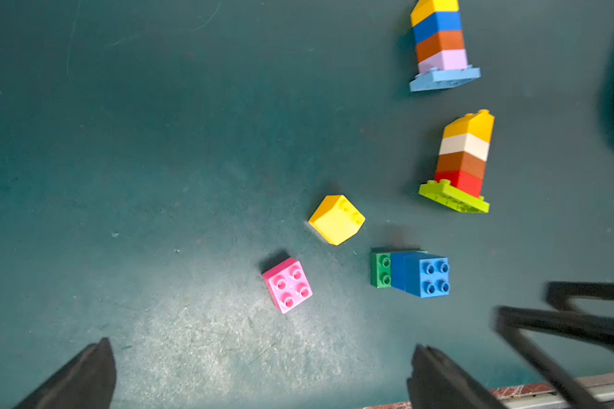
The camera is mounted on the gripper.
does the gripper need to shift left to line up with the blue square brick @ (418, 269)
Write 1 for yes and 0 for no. 0
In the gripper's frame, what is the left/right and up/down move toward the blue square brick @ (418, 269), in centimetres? Right by 13.6 cm, down by 9.5 cm.
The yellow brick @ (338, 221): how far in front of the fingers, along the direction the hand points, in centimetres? 17.1 cm.
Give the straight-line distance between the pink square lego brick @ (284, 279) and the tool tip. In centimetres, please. 16.9 cm.
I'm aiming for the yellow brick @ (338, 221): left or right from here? Right.
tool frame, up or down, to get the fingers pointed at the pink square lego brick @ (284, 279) Down.
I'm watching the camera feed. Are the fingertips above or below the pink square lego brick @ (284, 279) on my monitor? Below.
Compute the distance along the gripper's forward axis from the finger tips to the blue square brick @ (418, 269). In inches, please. 6.0 in.
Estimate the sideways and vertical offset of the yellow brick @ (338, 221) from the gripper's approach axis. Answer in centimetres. Right by 6.5 cm, down by 5.9 cm.
